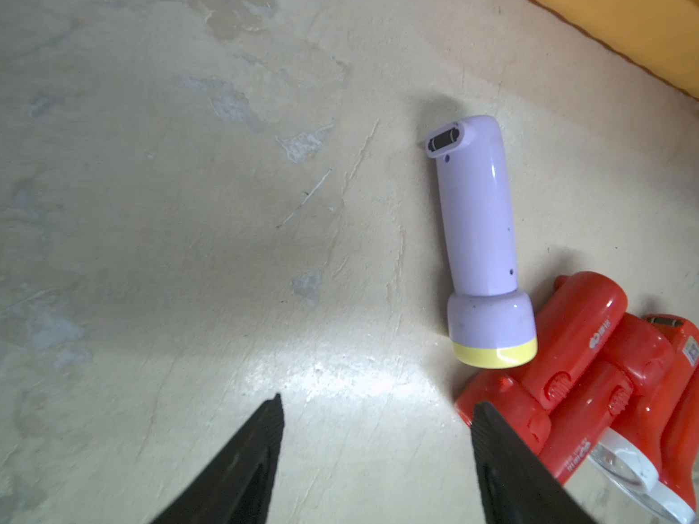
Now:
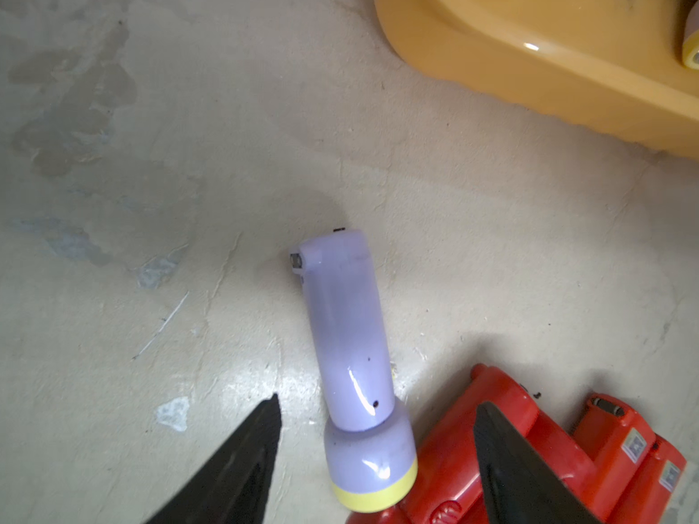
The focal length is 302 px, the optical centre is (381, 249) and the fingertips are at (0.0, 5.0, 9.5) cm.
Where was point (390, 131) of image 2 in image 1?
[503, 51]
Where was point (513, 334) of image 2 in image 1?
[588, 252]
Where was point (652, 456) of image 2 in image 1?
out of view
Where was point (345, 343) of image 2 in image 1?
[487, 214]
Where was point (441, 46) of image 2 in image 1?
out of view
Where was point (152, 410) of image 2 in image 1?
[289, 281]
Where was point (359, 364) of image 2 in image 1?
[499, 233]
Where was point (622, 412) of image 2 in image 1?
[681, 322]
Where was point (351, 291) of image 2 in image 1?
[494, 166]
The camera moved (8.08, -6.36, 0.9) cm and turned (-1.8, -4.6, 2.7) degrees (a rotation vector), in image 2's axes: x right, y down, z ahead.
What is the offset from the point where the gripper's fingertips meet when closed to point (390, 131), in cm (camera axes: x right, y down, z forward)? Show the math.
Same point in image 1: (503, 51)
Lens distortion: small
With the camera's turn undone = (503, 51) rotated by (1.8, 4.6, -2.7) degrees = (525, 23)
Shift in x = 525 − 390 = 135 px
Pixels from centre = 525 − 381 = 144 px
Depth = (focal length × move right − pixels from centre × move ahead) ÷ shift = (302 × 8.08 − 144 × 0.9) ÷ 135 = (2440.16 − 129.6) ÷ 135 = 2310.56 ÷ 135 = 17.1 cm
Right of the camera ≈ 0.5 cm
Down from the camera ≈ -6.3 cm
From the fingertips = (right, down, depth) − fingertips = (0.5, -6.3, 17.1) − (0.0, 5.0, 9.5) = (0.5, -11.3, 7.6) cm
Between the fingers? no
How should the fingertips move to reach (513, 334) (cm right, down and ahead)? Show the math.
Same point in image 1: (588, 252)
Lens distortion: small
With the camera's turn undone = (588, 252) rotated by (1.8, 4.6, -2.7) degrees = (626, 231)
Shift in x = 626 − 513 = 113 px
Pixels from centre = 626 − 381 = 245 px
Depth = (focal length × move right − pixels from centre × move ahead) ÷ shift = (302 × 8.08 − 245 × 0.9) ÷ 113 = (2440.16 − 220.5) ÷ 113 = 2219.66 ÷ 113 = 19.6 cm
Right of the camera ≈ 8.7 cm
Down from the camera ≈ 5.2 cm
From the fingertips = (right, down, depth) − fingertips = (8.7, 5.2, 19.6) − (0.0, 5.0, 9.5) = (8.7, 0.2, 10.1) cm
Between the fingers? no
